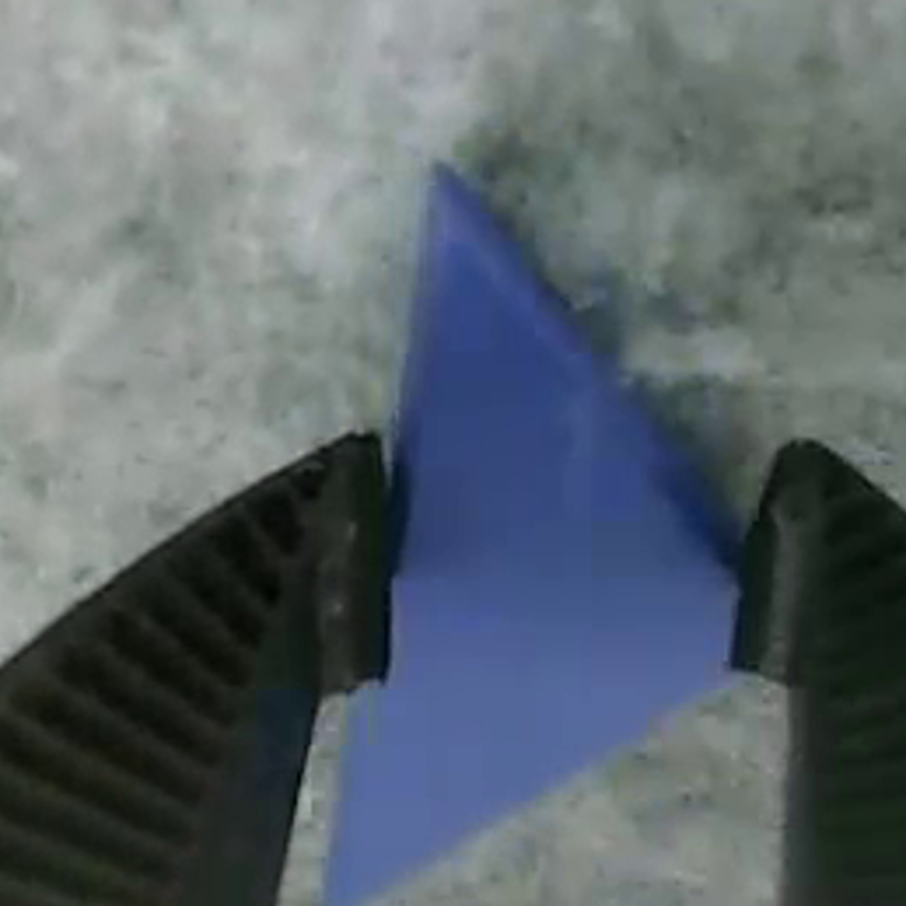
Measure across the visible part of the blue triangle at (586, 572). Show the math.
Actual size ~ 2.6 cm
Edge pixels: (405, 544), (733, 595)
Apparent size = sqrt((733 - 405)**2 + (595 - 544)**2) = 332 px
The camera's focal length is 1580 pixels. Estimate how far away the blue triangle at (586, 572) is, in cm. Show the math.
Distance = focal length * actual size / apparent size = 1580 * 2.6 / 332 = 12.4 cm
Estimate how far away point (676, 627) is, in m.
0.12
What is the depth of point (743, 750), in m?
0.14
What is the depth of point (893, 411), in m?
0.13
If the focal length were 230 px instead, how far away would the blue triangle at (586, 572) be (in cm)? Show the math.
Distance = focal length * actual size / apparent size = 230 * 2.6 / 332 = 1.8 cm
